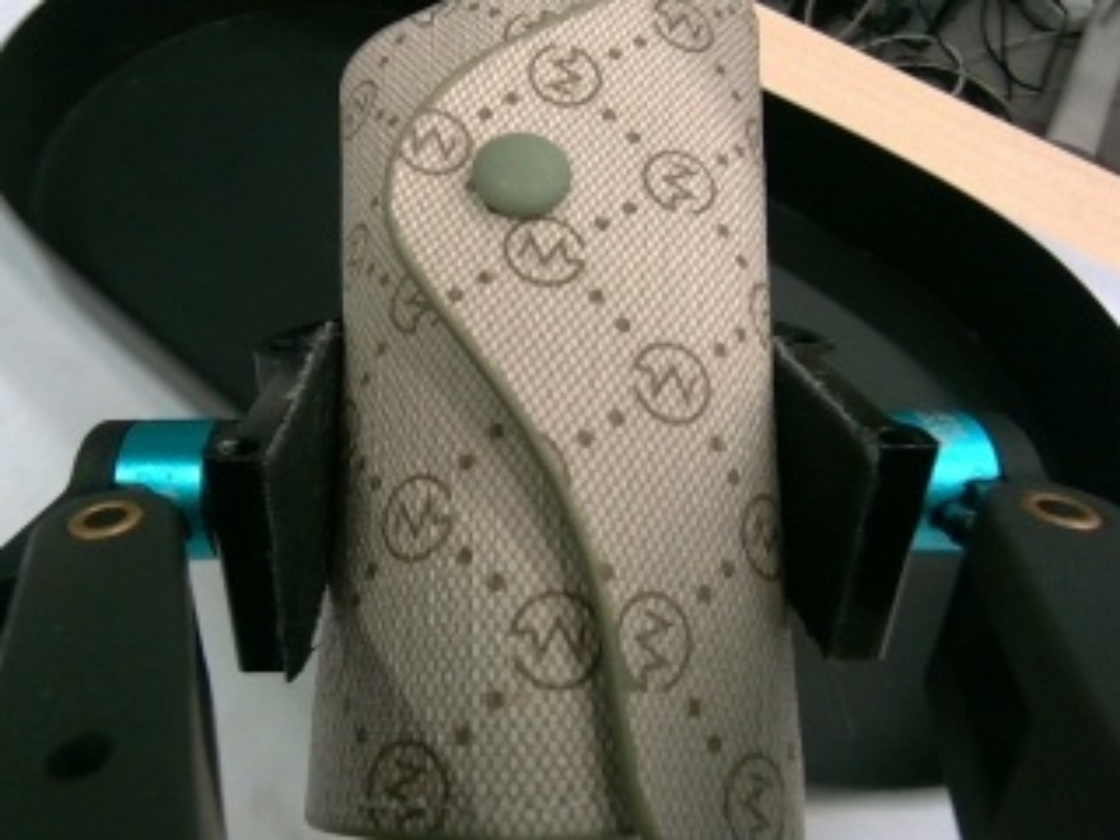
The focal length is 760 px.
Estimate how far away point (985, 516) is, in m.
0.072
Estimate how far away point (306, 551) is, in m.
0.084
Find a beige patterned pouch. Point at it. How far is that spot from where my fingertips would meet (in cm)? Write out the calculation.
Where the fingertips would meet: pixel (535, 463), depth ≈ 11.2 cm
Beige patterned pouch: pixel (558, 439), depth ≈ 8.2 cm
Ahead = object depth - fingertip depth = 8.2 - 11.2 = -3.0 cm
Right of the fingertips ≈ 0.0 cm
Down from the fingertips ≈ -0.4 cm
Total distance = sqrt(ahead^2 + right^2 + down^2) = sqrt((-3.0)^2 + 0.0^2 + (-0.4)^2) = 3.0 cm
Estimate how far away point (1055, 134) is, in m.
1.151
